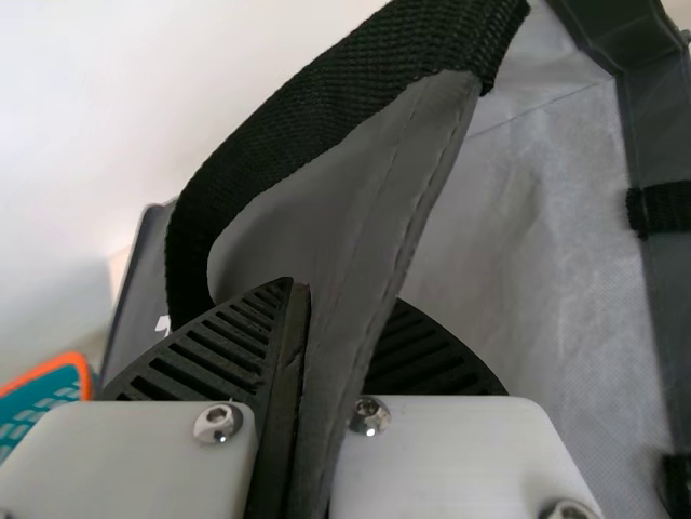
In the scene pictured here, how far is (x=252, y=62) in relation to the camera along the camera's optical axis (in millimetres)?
410

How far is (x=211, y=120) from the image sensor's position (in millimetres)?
450

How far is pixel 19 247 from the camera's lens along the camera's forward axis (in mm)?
503

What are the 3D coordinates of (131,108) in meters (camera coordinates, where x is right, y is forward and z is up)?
(-0.209, 0.407, 0.140)

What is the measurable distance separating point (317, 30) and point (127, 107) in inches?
7.82

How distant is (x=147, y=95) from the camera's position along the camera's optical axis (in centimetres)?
40.2

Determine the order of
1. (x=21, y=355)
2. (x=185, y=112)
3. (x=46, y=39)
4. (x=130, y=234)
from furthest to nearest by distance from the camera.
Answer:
(x=21, y=355) → (x=130, y=234) → (x=185, y=112) → (x=46, y=39)

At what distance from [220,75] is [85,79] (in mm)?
117

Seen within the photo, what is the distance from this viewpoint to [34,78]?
355mm

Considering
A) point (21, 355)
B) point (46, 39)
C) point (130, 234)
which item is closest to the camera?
point (46, 39)

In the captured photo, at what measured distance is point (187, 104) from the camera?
425 mm

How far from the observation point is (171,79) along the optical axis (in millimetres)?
396

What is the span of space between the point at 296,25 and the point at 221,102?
0.356ft

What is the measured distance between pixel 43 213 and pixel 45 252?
74 mm

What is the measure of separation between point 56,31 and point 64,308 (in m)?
0.444

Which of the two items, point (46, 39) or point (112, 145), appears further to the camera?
point (112, 145)

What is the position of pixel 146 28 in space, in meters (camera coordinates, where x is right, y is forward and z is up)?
(-0.168, 0.352, 0.189)

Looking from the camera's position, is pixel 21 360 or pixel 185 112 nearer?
pixel 185 112

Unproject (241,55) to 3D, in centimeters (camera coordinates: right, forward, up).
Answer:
(-10.0, 40.0, 18.8)

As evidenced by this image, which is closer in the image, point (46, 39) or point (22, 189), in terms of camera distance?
point (46, 39)

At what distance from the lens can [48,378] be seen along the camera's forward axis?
19.98 inches

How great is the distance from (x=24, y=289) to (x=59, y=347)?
18.8cm

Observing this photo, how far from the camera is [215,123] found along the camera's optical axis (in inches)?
17.96
